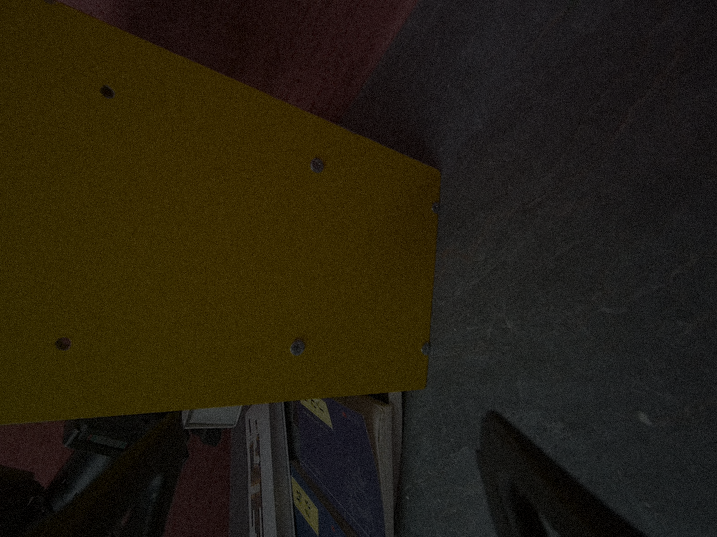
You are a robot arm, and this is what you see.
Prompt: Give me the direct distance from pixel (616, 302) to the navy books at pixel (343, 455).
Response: 27.3 cm

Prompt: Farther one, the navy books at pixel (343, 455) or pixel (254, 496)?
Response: pixel (254, 496)

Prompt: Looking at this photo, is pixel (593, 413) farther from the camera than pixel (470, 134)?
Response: no

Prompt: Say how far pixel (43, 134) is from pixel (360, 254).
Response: 20.3 cm

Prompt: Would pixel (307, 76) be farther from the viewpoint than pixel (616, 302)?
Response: yes

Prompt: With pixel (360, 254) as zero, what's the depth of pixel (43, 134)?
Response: -11.6 cm

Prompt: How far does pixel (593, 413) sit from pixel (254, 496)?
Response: 54.4 cm

